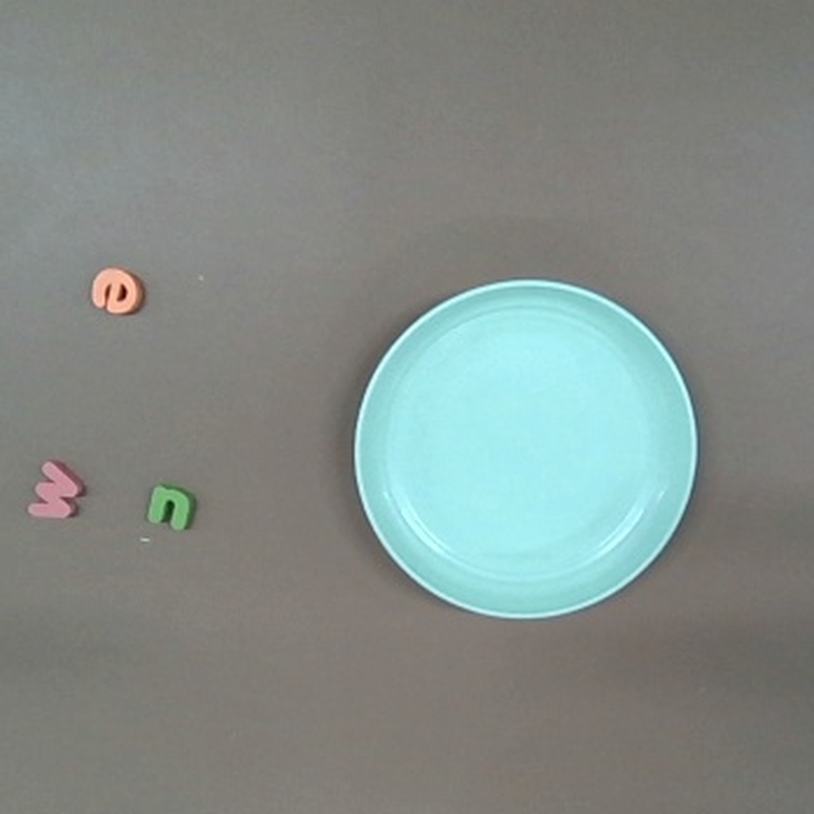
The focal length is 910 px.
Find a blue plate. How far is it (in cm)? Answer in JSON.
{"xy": [525, 420], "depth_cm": 54.0}
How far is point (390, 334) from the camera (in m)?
0.532
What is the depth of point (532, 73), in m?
0.499
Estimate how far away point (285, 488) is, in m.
0.553
